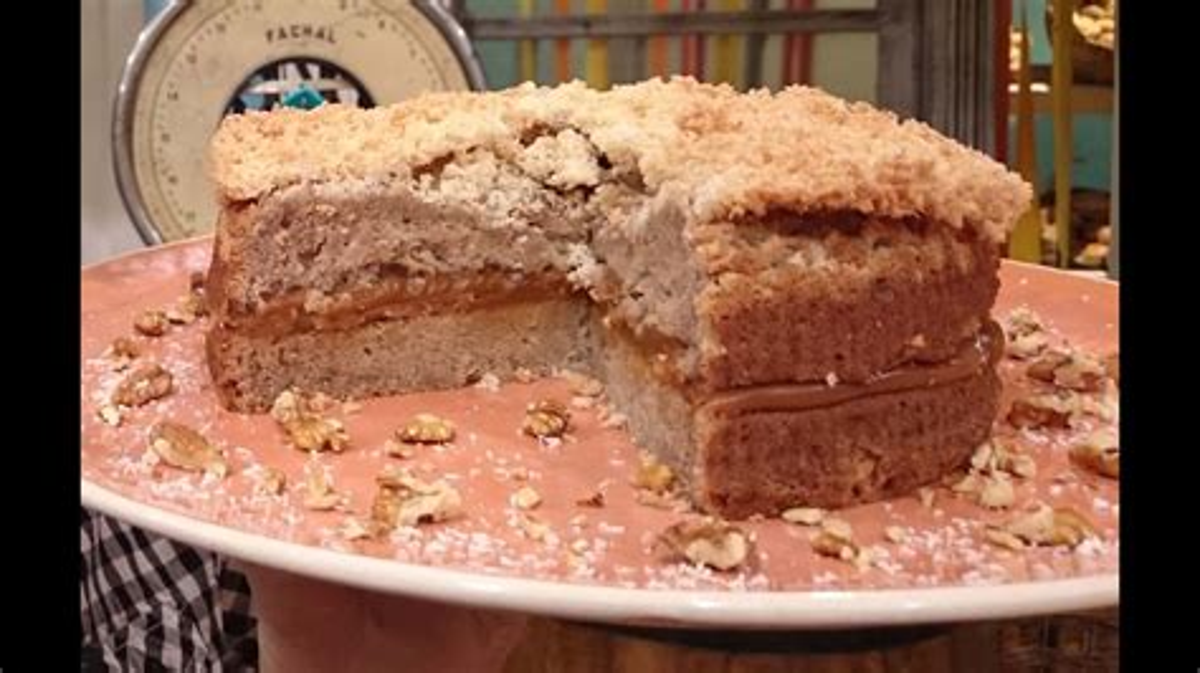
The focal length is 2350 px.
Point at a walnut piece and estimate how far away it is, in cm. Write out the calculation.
Location: (1049, 527)
Opposite edges: (991, 537), (1092, 527)
Size in pixels = √((1092 − 991)² + (537 − 527)²) = 101 px
True size ≈ 2.7 cm
Depth = focal length × true size ÷ size in pixels = 2350 × 2.7 ÷ 101 = 62.8 cm
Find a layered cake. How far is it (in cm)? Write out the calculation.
Location: (634, 269)
Opposite edges: (224, 223), (991, 322)
Size in pixels = √((991 − 224)² + (322 − 223)²) = 773 px
True size ≈ 24.0 cm
Depth = focal length × true size ÷ size in pixels = 2350 × 24.0 ÷ 773 = 73.0 cm
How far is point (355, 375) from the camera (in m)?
0.770
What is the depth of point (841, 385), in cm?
67.0
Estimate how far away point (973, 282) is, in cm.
69.4
